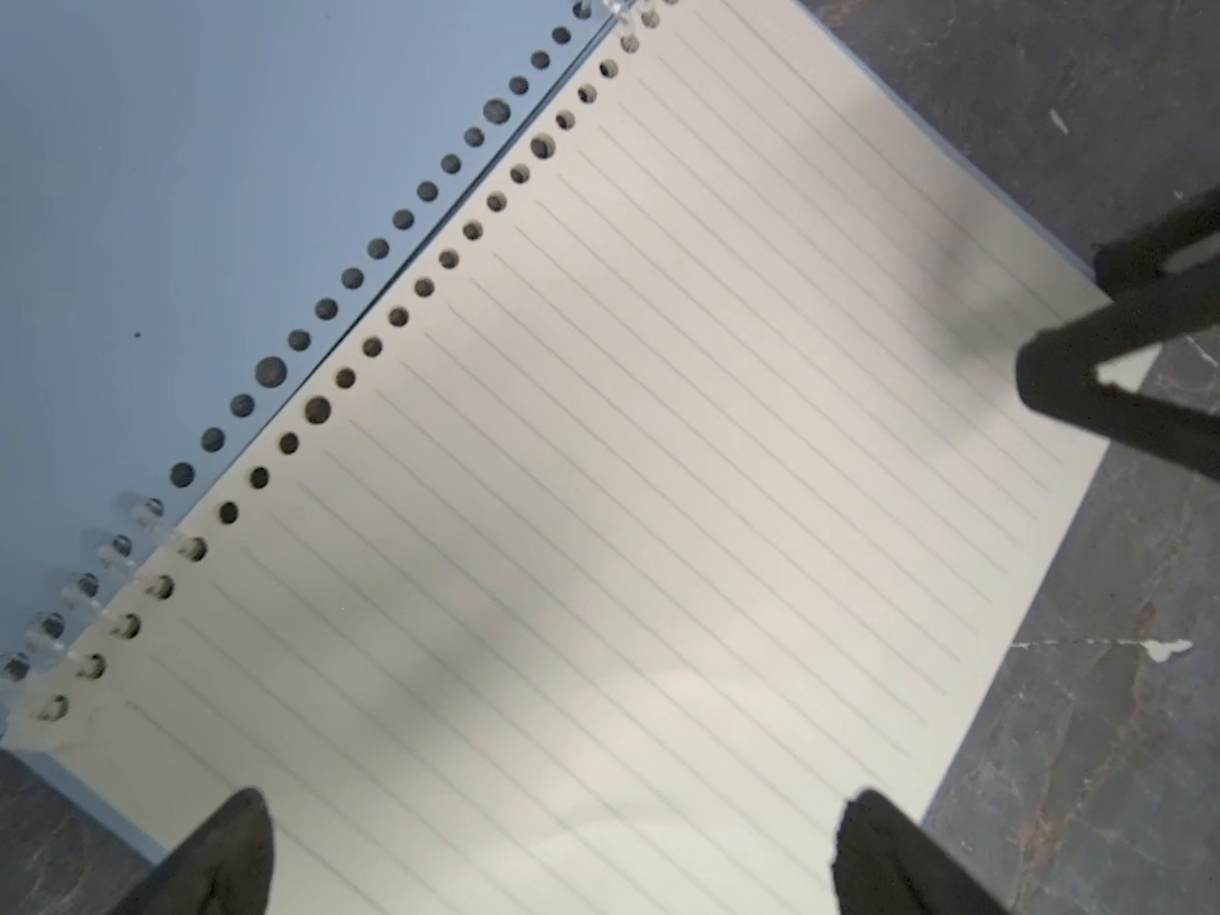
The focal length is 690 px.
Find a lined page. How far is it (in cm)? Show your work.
Position in the image: (632, 542)
Edge pixels: (357, 328), (909, 812)
Size in the image = √((909 - 357)² + (812 - 328)²) = 734 px
Physical size ≈ 17.8 cm
Depth = focal length · physical size / size in the image = 690 · 17.8 / 734 = 16.7 cm
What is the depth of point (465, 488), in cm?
16.7
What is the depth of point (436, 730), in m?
0.16
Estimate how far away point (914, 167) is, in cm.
20.5
